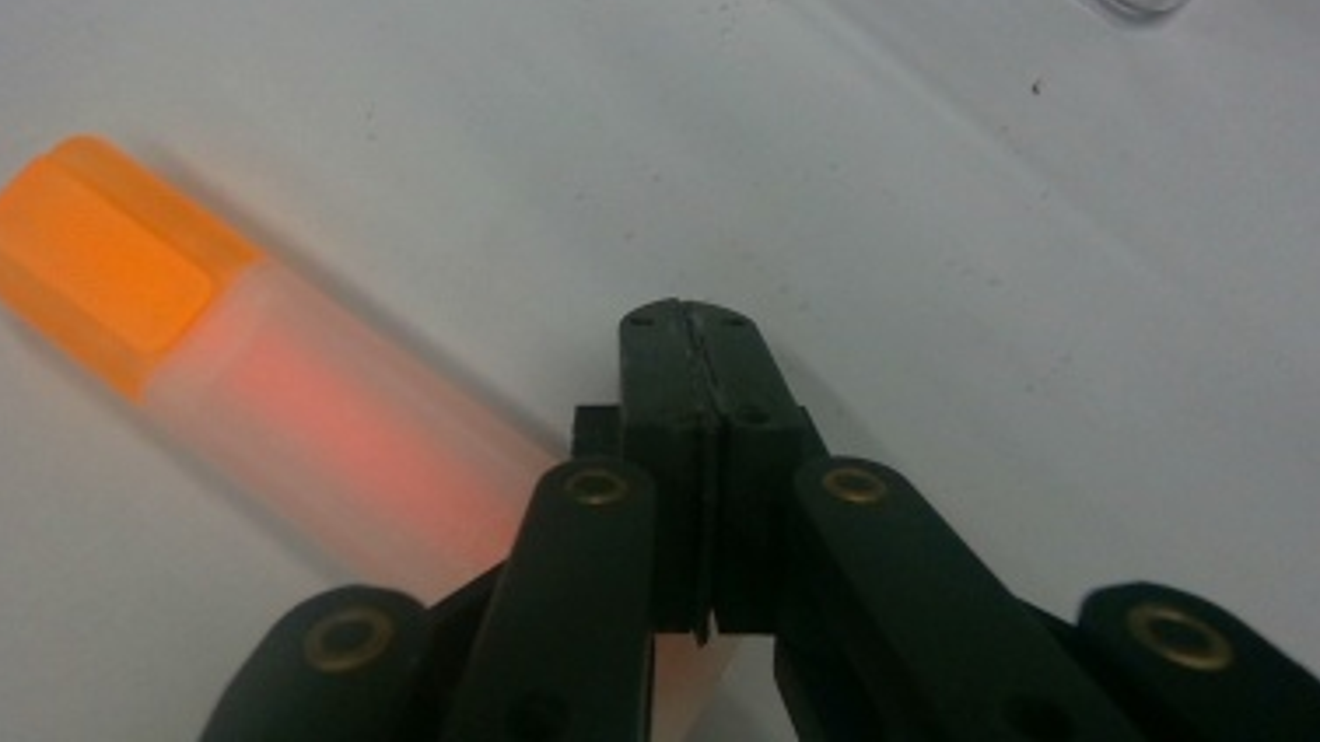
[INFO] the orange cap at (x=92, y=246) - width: 1.2 in
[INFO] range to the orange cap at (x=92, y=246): 3.9 in
